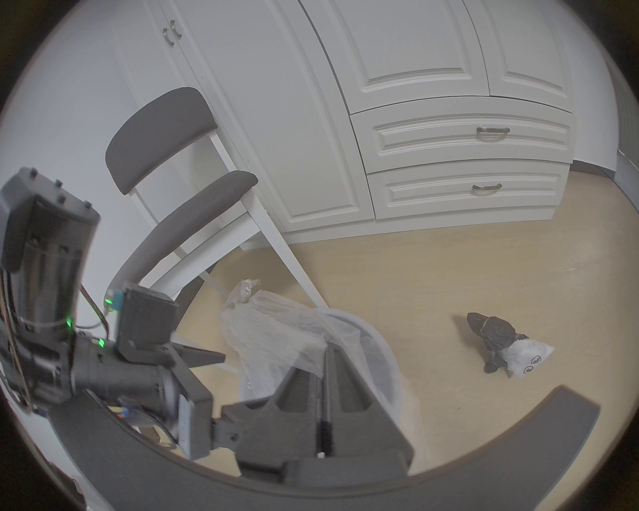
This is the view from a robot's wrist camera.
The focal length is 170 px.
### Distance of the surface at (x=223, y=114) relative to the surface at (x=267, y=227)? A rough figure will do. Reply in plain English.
The distance from the surface at (x=267, y=227) to the surface at (x=223, y=114) is 50 cm.

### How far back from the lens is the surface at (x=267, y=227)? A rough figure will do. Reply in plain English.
The range from the camera to the surface at (x=267, y=227) is 29 cm.

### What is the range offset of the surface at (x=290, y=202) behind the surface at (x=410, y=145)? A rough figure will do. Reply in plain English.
The range offset of the surface at (x=290, y=202) beyond the surface at (x=410, y=145) is 26 cm.

